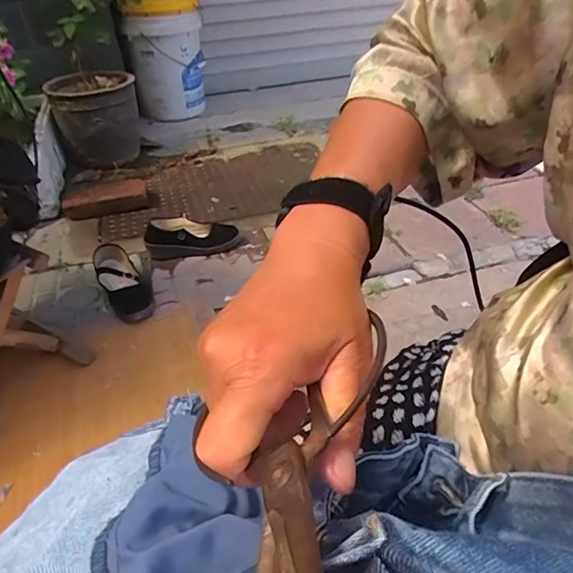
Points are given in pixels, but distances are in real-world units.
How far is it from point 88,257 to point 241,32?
4.584 ft

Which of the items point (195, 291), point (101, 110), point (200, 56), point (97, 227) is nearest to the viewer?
point (195, 291)

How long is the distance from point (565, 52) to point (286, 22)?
7.728 feet

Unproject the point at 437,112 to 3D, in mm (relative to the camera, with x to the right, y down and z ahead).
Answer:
(98, -114, 312)

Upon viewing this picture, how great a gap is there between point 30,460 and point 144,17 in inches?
60.03

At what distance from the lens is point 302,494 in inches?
6.25

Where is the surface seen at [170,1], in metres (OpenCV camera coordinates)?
(-0.417, -1.024, 1.722)

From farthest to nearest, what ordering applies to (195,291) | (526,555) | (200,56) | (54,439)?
(200,56), (195,291), (54,439), (526,555)

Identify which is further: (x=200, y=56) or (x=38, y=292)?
(x=200, y=56)

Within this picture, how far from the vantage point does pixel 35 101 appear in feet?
5.433

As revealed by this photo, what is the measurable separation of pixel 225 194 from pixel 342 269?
51.47 inches

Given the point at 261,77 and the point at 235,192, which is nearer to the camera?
the point at 235,192

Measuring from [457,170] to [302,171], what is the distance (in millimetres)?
1374

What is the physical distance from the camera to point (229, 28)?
6.676 feet

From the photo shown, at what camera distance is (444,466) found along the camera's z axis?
29.1 cm

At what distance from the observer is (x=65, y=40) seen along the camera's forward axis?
1.603m

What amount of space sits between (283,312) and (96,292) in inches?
38.13

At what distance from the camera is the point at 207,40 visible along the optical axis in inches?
76.35

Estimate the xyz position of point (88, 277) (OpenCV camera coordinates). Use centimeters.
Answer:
(-47.2, -2.1, 114.4)

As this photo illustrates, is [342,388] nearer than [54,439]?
Yes

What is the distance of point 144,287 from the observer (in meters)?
1.062

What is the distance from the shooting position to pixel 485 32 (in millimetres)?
273

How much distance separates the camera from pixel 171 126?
1.887m
